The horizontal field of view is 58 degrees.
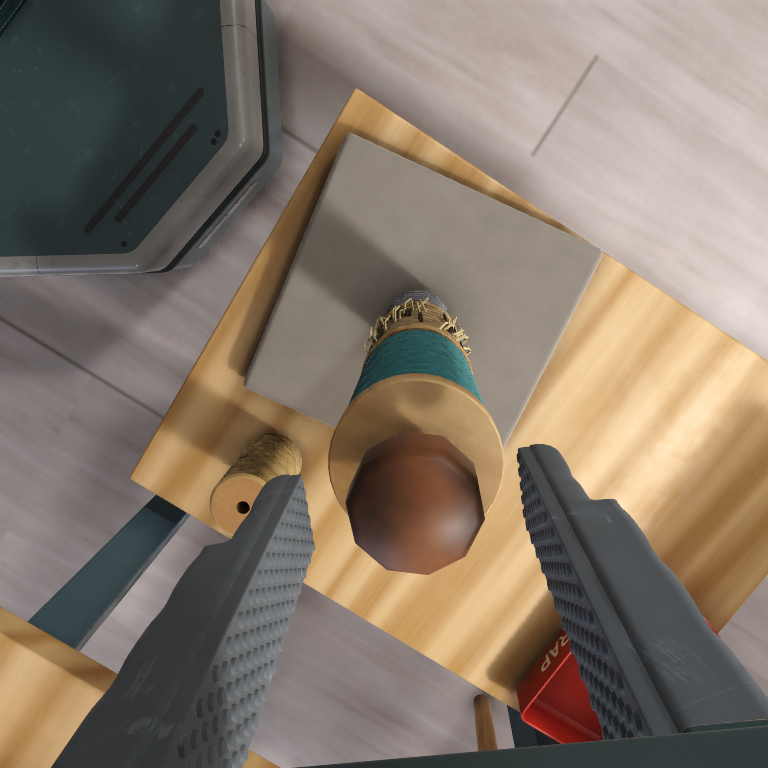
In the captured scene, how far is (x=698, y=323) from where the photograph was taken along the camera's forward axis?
65.0 centimetres

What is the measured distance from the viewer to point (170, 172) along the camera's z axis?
3.045 ft

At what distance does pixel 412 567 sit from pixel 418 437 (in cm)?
3.7

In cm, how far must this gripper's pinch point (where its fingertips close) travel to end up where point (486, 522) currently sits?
51.6

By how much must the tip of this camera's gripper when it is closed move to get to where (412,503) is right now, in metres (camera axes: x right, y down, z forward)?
(-0.001, -0.001, -0.016)

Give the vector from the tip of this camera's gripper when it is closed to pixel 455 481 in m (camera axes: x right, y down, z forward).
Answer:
(0.011, -0.007, -0.014)

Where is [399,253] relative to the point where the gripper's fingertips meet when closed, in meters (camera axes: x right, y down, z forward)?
(0.005, -0.150, 0.415)

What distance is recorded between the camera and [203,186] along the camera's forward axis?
36.75 inches

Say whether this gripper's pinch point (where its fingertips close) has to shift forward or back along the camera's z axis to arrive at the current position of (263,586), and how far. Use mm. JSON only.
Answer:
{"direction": "back", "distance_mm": 55}

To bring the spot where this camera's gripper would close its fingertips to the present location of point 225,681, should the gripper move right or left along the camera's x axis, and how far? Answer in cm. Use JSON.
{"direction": "left", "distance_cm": 3.6}

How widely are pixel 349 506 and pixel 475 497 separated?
0.116ft

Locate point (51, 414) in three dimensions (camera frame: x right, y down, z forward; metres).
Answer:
(-0.611, 0.056, 1.282)

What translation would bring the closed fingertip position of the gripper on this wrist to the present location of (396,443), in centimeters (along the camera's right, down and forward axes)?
(-0.5, -1.7, -0.8)

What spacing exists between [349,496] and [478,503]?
1.42 inches

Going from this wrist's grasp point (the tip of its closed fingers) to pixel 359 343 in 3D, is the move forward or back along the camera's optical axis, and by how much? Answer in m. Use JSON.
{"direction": "forward", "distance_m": 0.434}

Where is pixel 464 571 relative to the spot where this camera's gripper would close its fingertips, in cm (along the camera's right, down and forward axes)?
(7.4, 15.8, 50.8)

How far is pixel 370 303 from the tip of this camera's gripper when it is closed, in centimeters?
43.9

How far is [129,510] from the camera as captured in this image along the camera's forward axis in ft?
4.312

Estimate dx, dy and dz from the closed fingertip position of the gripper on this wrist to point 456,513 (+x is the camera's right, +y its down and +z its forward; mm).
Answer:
(11, 2, -14)

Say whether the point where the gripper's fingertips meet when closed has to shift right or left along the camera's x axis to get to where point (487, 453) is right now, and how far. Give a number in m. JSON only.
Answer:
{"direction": "right", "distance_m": 0.026}
